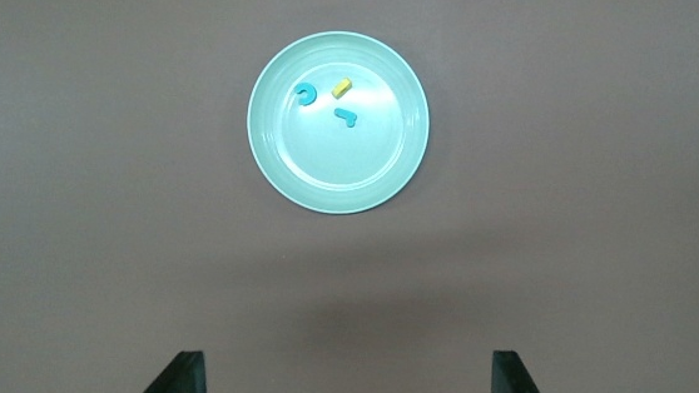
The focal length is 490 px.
Q1. Tell me whether the plate at (340, 154) is left or right of the end effector. Reply in plain English.
A1. Confirmed: left.

Q2. Tell me the along-axis distance from the gripper's tips to the plate at (340, 154). Give it in mm. No need to be exact. Reply in plain English.
A2. 391 mm or so.

